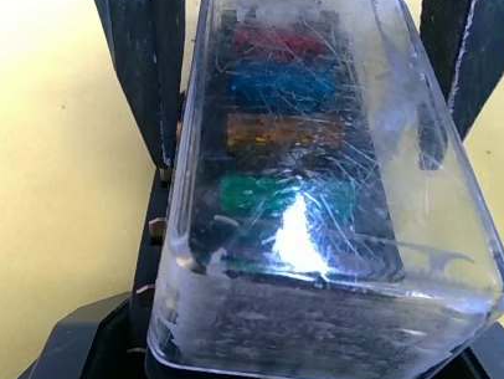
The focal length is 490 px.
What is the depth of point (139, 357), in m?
0.08
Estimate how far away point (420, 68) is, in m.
0.08
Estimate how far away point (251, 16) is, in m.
0.09
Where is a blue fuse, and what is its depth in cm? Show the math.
Pixel: (278, 88)
Endpoints: (231, 84), (335, 91)
Size in the image = sqrt((335 - 231)^2 + (91 - 84)^2) = 104 px
Physical size: about 1.7 cm
Depth = focal length * physical size / size in the image = 490 * 1.7 / 104 = 8.0 cm
